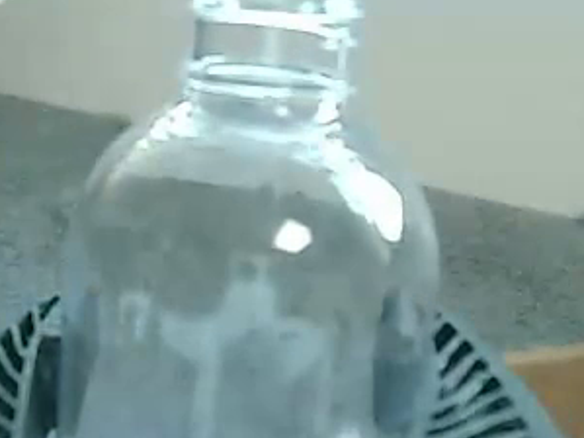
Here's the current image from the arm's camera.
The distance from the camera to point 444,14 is 45 cm.
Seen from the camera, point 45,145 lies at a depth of 49 cm.
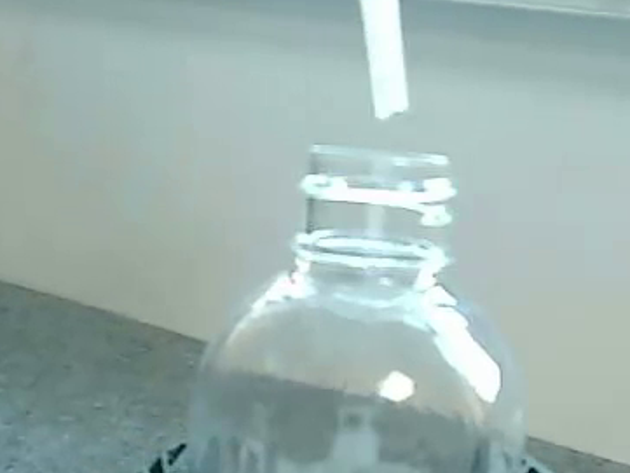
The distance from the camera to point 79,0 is 56 cm.
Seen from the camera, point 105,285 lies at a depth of 60 cm.
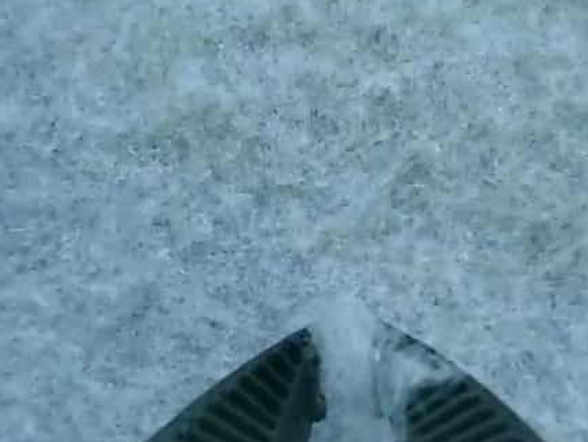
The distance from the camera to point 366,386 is 12 cm.
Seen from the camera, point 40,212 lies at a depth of 15 cm.
